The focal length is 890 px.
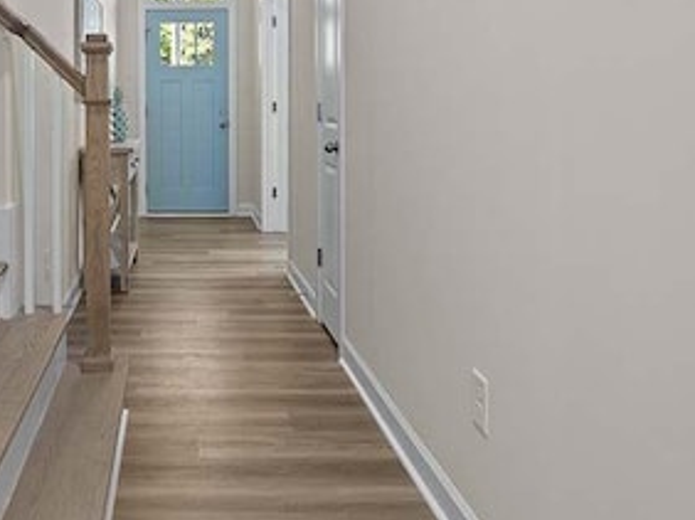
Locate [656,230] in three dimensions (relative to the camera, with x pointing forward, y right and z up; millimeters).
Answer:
(1449, 452, 53)

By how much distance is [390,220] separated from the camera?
3.06 meters

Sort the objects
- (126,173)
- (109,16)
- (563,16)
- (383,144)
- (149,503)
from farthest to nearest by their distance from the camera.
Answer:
(109,16), (126,173), (383,144), (149,503), (563,16)

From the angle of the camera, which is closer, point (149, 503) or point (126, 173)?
point (149, 503)

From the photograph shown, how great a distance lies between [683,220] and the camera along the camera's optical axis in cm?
137

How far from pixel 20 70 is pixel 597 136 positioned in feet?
6.38

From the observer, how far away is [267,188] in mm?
7423

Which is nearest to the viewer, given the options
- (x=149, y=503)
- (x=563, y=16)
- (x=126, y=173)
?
(x=563, y=16)

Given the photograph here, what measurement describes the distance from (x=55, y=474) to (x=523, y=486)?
1.06 meters

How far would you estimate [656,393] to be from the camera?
149cm

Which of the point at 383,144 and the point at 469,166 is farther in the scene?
the point at 383,144

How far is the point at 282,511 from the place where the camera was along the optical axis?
253 centimetres

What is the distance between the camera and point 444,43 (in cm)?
240

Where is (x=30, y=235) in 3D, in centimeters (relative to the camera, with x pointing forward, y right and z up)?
(275, -102, 7)

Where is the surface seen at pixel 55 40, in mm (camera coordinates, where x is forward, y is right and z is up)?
(4034, -1398, 1049)

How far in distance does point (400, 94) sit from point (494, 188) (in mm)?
845

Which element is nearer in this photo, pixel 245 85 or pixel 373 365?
pixel 373 365

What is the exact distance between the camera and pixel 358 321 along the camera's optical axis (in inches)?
143

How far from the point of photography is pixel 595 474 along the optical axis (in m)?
1.70

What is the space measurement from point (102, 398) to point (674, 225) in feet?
5.87

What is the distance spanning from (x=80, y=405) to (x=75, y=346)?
108cm

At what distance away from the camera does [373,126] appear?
3.24 metres

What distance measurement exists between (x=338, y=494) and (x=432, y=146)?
1012 mm
